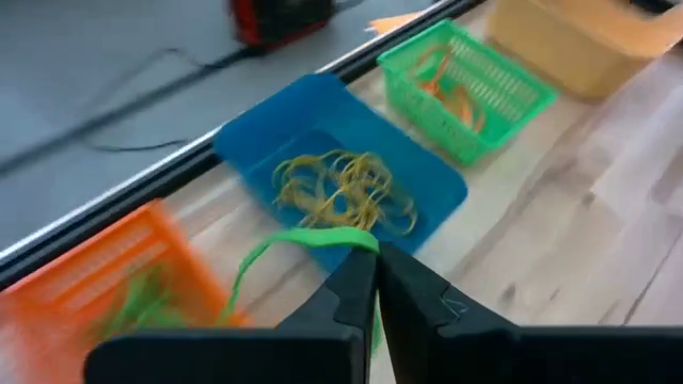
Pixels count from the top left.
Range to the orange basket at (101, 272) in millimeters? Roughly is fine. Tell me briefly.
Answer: Estimated at 262 mm.
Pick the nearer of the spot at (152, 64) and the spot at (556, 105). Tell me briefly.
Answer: Going with the spot at (556, 105).
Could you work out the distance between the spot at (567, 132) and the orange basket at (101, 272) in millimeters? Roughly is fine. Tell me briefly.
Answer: Looks like 478 mm.
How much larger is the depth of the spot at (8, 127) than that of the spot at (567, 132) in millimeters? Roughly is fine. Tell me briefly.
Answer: Roughly 993 mm.
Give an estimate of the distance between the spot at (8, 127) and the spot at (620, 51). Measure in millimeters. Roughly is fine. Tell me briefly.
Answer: About 1946 mm, straight-line.
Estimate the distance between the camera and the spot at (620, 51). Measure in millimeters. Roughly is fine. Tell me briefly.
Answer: About 348 mm.
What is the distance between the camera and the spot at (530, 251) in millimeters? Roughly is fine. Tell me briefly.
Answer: About 319 mm.
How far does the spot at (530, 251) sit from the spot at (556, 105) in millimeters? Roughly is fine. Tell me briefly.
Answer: 205 mm or so.
